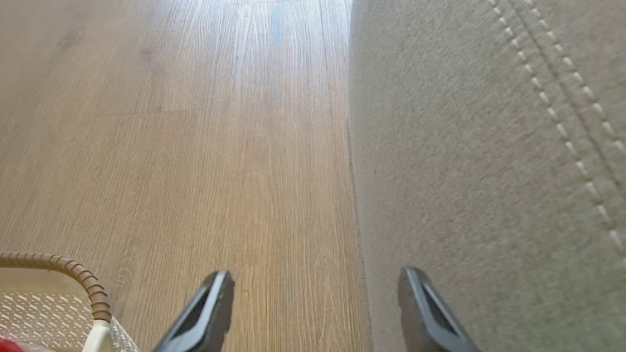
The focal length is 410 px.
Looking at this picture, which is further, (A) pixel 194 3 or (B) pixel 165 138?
(A) pixel 194 3

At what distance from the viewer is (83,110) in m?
0.643

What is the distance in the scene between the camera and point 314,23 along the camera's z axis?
30.36 inches

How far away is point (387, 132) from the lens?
21.7cm

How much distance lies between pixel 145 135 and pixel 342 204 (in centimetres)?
30.9

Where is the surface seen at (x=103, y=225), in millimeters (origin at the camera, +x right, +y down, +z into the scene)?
(-260, 63, 504)

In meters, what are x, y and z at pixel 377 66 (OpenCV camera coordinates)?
(0.037, -0.062, 0.243)

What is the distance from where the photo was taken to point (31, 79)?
70.0cm

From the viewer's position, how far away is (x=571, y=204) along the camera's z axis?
0.100m

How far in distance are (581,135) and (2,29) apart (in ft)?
3.331

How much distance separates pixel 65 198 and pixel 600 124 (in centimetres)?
58.8

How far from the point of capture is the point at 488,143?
0.133 meters

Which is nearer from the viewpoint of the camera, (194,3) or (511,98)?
(511,98)

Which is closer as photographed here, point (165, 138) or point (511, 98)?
point (511, 98)

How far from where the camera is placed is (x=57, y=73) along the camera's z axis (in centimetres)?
70.9

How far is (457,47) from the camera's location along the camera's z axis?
6.37 inches

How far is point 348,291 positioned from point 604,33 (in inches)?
14.48

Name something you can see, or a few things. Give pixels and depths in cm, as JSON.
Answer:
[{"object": "wooden floor", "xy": [113, 84], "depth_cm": 68.0}, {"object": "grey seat", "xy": [610, 125], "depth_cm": 9.9}]
